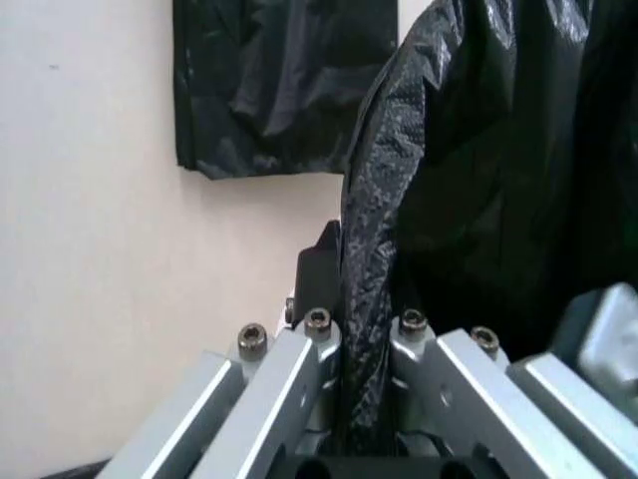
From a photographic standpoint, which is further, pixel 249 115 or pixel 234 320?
pixel 234 320

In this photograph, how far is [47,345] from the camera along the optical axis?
0.455 metres

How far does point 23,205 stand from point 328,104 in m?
0.403

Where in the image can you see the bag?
(369, 330)

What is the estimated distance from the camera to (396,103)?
10.2 centimetres

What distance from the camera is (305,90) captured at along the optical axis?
42.8 cm

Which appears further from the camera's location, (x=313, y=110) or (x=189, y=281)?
(x=189, y=281)

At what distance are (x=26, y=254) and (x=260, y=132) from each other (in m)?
0.331

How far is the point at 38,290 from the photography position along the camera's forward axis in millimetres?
438

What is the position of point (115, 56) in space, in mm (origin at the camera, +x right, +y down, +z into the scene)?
(-256, -179, 413)

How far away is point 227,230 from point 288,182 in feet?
0.367

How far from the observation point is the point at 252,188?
508mm

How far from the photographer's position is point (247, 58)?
0.438m

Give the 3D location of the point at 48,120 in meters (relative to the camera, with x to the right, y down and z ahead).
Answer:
(-0.334, -0.116, 0.403)

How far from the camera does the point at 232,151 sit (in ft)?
1.503

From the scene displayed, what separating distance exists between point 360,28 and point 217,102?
20.2cm

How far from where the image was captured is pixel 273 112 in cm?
44.2
